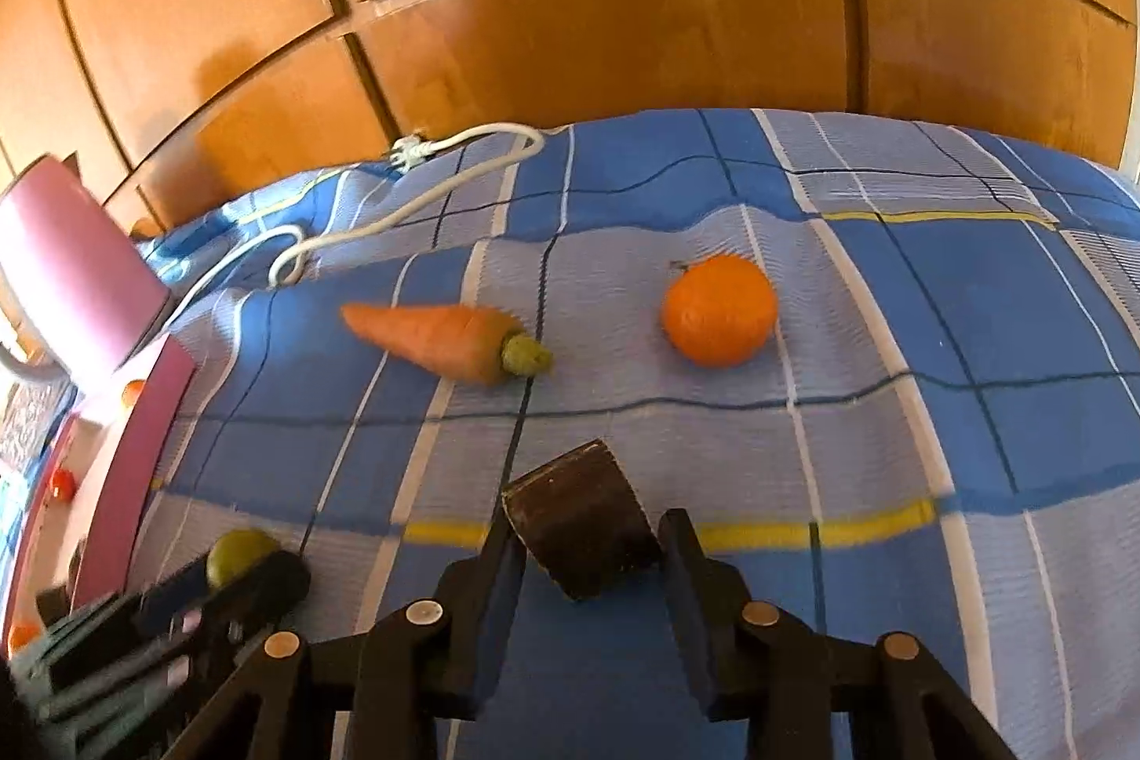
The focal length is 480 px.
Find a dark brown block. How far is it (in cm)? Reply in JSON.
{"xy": [581, 518], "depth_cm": 10.4}
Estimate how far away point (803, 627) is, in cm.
7.2
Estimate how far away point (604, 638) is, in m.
0.11
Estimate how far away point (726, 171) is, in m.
0.24
